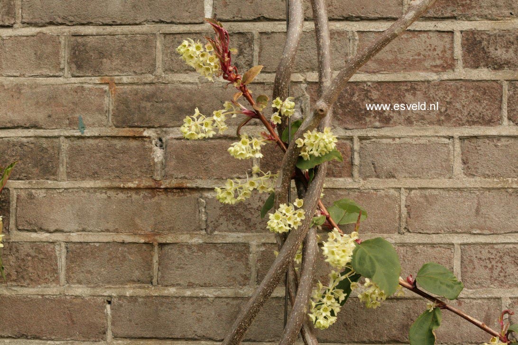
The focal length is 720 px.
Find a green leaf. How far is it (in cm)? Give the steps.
Position in the image: (378, 263)
Endpoints: (361, 242), (396, 287)
Span in the image = √((396 − 361)² + (287 − 242)²) = 57 px
True span ≈ 5.9 cm
Distance from the camera = focal length × true span ÷ span in the image = 720 × 5.9 ÷ 57 = 74.5 cm
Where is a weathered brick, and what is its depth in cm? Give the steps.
Position in the image: (443, 92)
Endpoints: (314, 100), (500, 103)
Span in the image = √((500 − 314)² + (103 − 100)²) = 186 px
True span ≈ 22.7 cm
Distance from the camera = focal length × true span ÷ span in the image = 720 × 22.7 ÷ 186 = 87.9 cm
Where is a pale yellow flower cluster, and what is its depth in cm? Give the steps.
Position in the image: (246, 187)
Endpoints: (216, 198), (276, 176)
Span in the image = √((276 − 216)² + (198 − 176)²) = 64 px
True span ≈ 7.0 cm
Distance from the camera = focal length × true span ÷ span in the image = 720 × 7.0 ÷ 64 = 78.8 cm
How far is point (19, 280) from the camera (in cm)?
89.0
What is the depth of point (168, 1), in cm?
88.5
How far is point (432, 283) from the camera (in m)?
0.786
